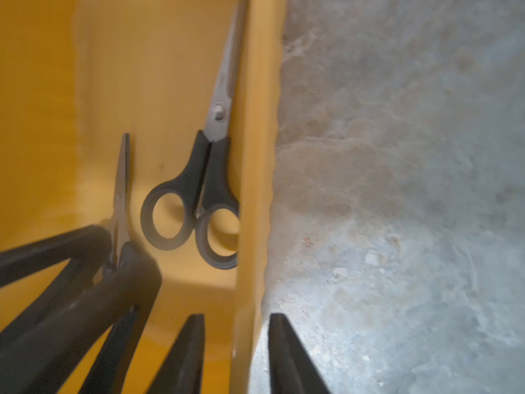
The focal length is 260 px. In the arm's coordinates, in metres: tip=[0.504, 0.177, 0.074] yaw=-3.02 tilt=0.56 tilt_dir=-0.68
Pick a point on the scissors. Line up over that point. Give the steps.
Scissors: pixel (202, 181)
Spot straight below the gripper: (275, 269)
Offset right in the image ≈ -0.045 m
Offset up in the image ≈ 0.045 m
Image right, in the arm's axes = (cos(yaw), sin(yaw)) = (cos(-3.02), sin(-3.02)) = (-0.993, -0.121)
Image up, in the arm's axes = (-sin(yaw), cos(yaw)) = (0.121, -0.993)
Move = offset right · image right + offset up · image up = -0.045 · (-0.993, -0.121) + 0.045 · (0.121, -0.993) = (0.050, -0.039) m
New position = tip + move = (0.504, 0.177) + (0.050, -0.039) = (0.554, 0.138) m
Distance to move = √(0.050² + (-0.039)²) = 0.063 m
Lined up before the move (within 0.02 m)? 0.063 ≥ 0.02, so no
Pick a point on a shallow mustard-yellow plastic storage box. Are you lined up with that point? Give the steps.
Shallow mustard-yellow plastic storage box: pixel (88, 26)
Spot straight below the gripper: (275, 269)
Offset right in the image ≈ -0.136 m
Offset up in the image ≈ 0.145 m
Image right, in the arm's axes = (cos(yaw), sin(yaw)) = (cos(-3.02), sin(-3.02)) = (-0.993, -0.121)
Image up, in the arm's axes = (-sin(yaw), cos(yaw)) = (0.121, -0.993)
Move = offset right · image right + offset up · image up = -0.136 · (-0.993, -0.121) + 0.145 · (0.121, -0.993) = (0.153, -0.128) m
New position = tip + move = (0.504, 0.177) + (0.153, -0.128) = (0.657, 0.049) m
Distance to move = √(0.153² + (-0.128)²) = 0.199 m
Lined up (within 0.02 m)? 0.199 ≥ 0.02, so no
